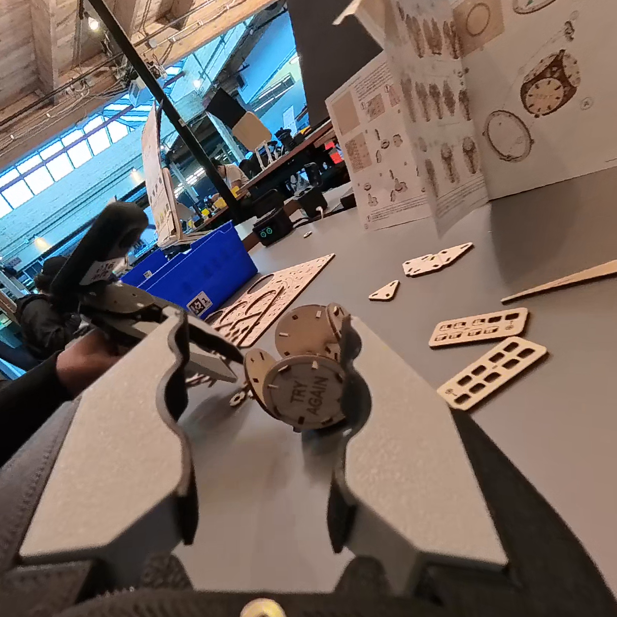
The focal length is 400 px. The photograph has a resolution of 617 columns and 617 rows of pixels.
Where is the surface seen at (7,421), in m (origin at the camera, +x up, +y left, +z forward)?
(-0.114, 0.306, 0.361)

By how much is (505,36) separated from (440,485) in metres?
0.394

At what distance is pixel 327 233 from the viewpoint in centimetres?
67.3

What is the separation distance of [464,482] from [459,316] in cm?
21.5

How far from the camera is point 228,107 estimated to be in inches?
114.57

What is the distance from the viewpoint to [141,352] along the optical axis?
10.4 centimetres

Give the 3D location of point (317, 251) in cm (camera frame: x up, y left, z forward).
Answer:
(8.3, -0.9, 62.4)

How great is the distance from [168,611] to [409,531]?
0.039 m

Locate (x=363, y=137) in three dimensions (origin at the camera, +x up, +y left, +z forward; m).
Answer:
(0.196, -0.060, 0.500)

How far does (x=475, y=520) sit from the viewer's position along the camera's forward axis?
2.61 inches

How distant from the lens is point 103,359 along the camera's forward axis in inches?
14.11

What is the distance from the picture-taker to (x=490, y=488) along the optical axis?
2.86 inches

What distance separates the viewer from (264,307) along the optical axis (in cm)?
52.9

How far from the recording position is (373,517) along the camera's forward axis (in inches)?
2.58

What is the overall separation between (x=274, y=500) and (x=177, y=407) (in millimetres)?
148

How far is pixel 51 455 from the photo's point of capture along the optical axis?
0.070m
